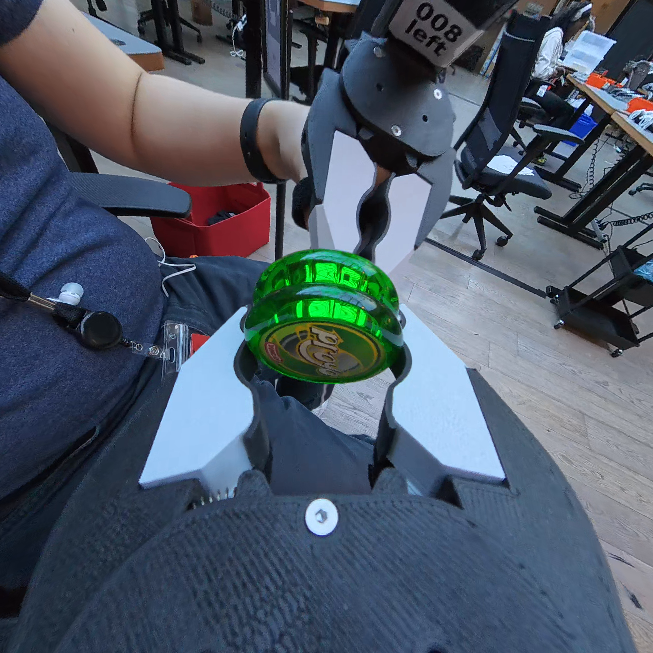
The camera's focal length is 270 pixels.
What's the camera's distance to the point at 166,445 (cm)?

6.7

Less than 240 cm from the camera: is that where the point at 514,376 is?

yes

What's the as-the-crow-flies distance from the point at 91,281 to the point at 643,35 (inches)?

342.9

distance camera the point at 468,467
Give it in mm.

62

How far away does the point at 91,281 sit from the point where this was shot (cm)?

23.2

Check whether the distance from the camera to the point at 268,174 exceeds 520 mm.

no

